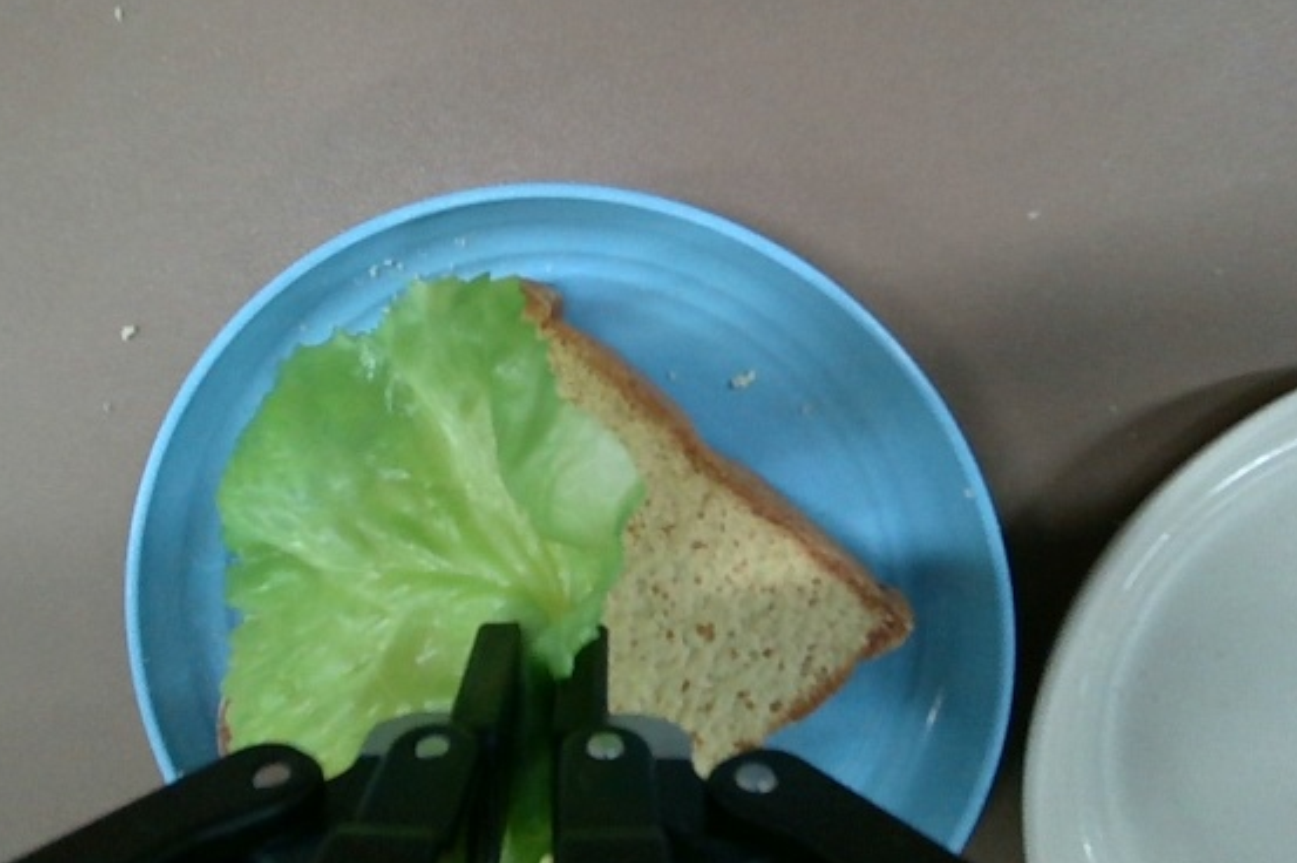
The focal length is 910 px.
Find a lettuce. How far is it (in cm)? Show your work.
Pixel: (416, 498)
Edges: (229, 591), (606, 430)
Apparent span = sqrt((606 - 229)^2 + (591 - 430)^2) = 410 px
True span ≈ 7.7 cm
Distance = focal length * true span / apparent span = 910 * 7.7 / 410 = 17.1 cm
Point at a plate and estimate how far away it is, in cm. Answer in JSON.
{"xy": [791, 381], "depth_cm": 20.3}
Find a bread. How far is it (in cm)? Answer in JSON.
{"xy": [744, 615], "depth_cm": 19.8}
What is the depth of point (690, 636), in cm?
19.9
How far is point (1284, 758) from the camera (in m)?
0.20
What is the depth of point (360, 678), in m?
0.16
